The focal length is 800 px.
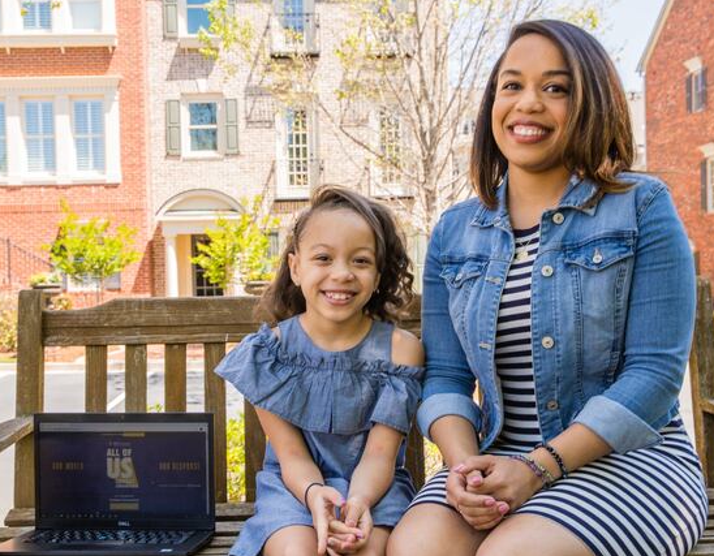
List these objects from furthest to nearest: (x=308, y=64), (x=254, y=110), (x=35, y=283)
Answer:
(x=254, y=110), (x=35, y=283), (x=308, y=64)

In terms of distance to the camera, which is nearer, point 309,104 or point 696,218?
point 309,104

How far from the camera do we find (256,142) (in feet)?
63.6

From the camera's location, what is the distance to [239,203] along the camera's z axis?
62.9ft

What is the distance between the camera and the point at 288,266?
2.70 meters

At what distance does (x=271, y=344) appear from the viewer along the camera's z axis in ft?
8.36

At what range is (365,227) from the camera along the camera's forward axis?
2.47m

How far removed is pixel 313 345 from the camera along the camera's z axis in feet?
8.34

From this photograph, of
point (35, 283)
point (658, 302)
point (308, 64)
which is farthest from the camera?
point (35, 283)

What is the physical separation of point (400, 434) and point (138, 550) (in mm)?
830

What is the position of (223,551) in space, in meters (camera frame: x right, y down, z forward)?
(-0.39, 0.81, 2.38)

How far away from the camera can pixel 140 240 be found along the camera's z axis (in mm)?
19105

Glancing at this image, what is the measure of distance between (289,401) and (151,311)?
0.76m

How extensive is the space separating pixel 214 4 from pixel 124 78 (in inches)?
438

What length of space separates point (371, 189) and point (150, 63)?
22.6ft

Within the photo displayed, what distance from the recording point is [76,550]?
2.37 meters

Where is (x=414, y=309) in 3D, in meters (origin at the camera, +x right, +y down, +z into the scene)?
(0.21, 0.11, 2.95)

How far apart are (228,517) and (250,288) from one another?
5839mm

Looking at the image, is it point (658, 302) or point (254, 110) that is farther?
point (254, 110)

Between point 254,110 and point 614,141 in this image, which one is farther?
point 254,110

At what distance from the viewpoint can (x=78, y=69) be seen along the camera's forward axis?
1911 centimetres

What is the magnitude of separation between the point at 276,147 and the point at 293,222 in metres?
17.1

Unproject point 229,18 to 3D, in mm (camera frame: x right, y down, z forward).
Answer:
(-1384, -2827, 8793)
